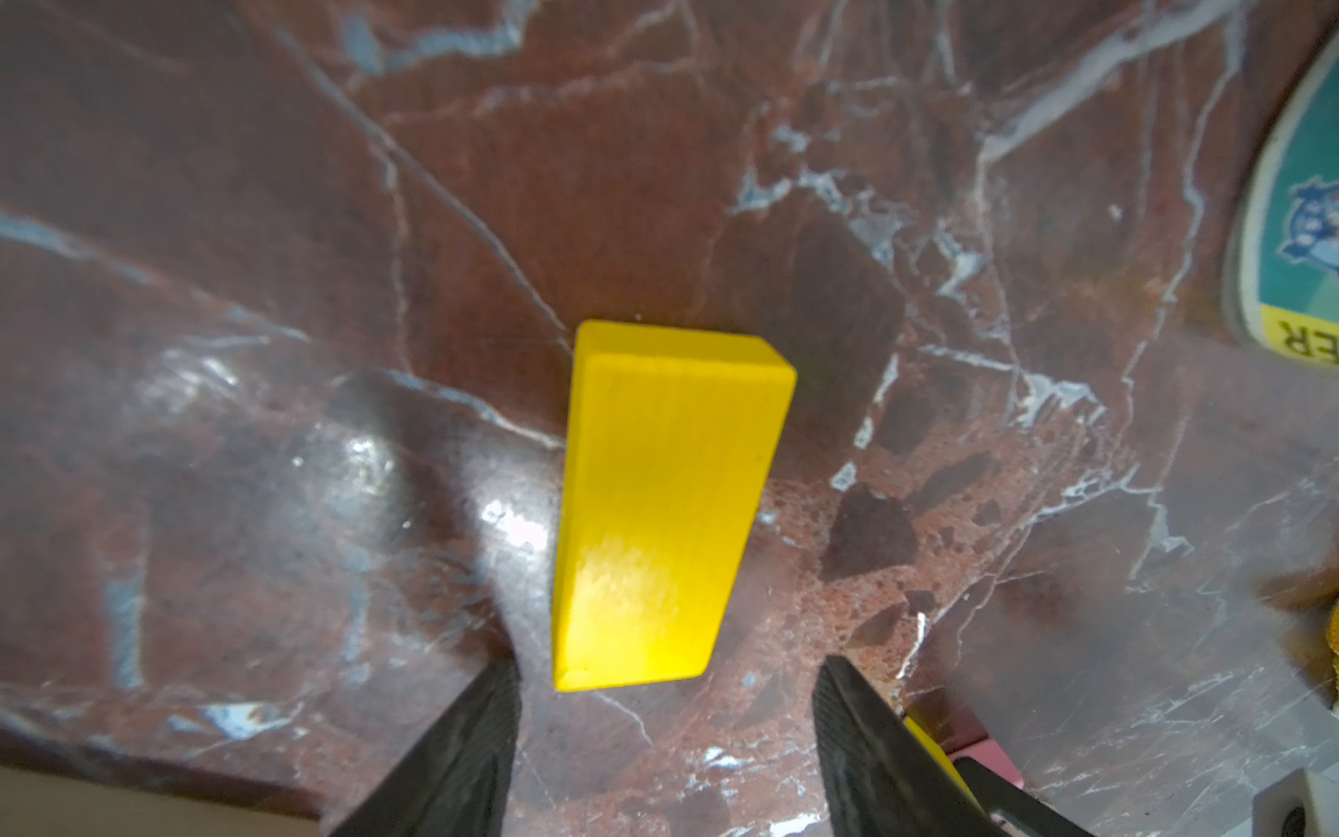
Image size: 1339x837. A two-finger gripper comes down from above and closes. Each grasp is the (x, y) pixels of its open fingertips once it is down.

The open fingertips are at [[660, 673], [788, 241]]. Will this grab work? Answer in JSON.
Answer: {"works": true}

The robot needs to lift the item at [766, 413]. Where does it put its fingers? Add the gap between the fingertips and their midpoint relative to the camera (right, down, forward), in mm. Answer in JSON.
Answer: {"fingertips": [[486, 507], [778, 505]], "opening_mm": 52, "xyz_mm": [-4, 15, 81]}

